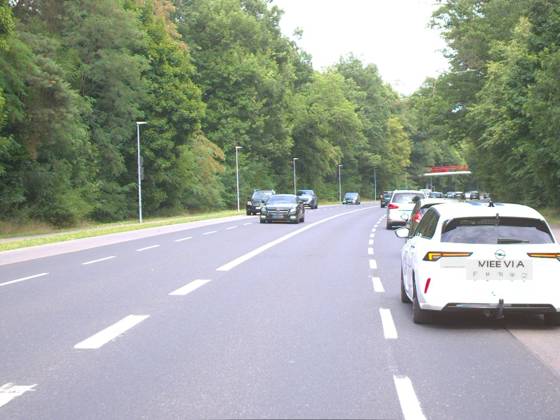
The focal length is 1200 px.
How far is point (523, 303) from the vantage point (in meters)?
12.4

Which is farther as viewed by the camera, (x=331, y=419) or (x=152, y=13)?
(x=152, y=13)

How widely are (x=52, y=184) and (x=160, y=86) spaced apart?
16729mm

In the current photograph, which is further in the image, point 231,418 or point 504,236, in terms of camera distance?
point 504,236

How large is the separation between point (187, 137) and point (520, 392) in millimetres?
67458

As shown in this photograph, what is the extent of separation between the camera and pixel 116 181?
217ft

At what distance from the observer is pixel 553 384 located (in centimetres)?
972

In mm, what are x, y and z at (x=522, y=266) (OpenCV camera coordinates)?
(2514, 578, 12425)

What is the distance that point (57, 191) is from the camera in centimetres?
5456

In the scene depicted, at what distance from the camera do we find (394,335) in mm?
12955

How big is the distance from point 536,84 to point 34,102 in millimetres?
25190

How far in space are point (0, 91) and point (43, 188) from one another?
17485 millimetres

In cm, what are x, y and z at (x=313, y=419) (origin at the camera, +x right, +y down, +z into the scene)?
(23, 142, 823)

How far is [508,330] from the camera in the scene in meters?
13.5

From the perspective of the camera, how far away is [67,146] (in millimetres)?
60276

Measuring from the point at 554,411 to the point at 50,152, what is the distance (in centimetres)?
4457

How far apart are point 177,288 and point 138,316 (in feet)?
14.4

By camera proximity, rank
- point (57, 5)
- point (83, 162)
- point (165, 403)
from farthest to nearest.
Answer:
point (83, 162), point (57, 5), point (165, 403)

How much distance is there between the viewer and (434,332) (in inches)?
520

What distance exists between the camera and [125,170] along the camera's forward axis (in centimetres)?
6712

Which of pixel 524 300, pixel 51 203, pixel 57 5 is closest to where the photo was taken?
pixel 524 300

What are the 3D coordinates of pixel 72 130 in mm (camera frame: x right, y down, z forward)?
(-8806, -3372, 51034)

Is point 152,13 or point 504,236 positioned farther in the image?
point 152,13
